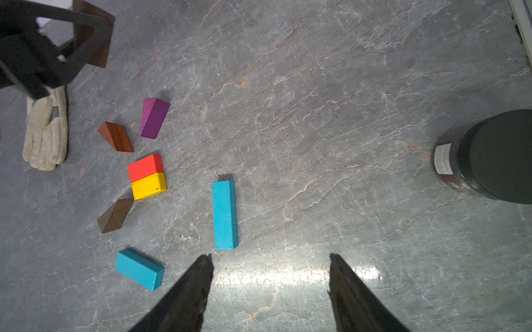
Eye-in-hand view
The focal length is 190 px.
After going 9 centimeters forward, am I still short of the yellow block?
a) Yes b) No
a)

Q: lateral offset of the yellow block from the end effector's fingertips.
a) 19.2 centimeters to the right b) 19.2 centimeters to the left
b)

How far must the jaws travel forward to reach the level of the teal bar near (141,270)?
a) 9.4 centimeters b) 13.5 centimeters c) 6.5 centimeters d) 4.5 centimeters
b)

Robot, how far up or down in your own frame do you need to shift to line up with the teal bar near (141,270)?
a) 19.6 centimeters up b) 19.6 centimeters down
b)

Compared with the jaws, is the teal bar near (141,270) on the left or the right?
a) left b) right
a)

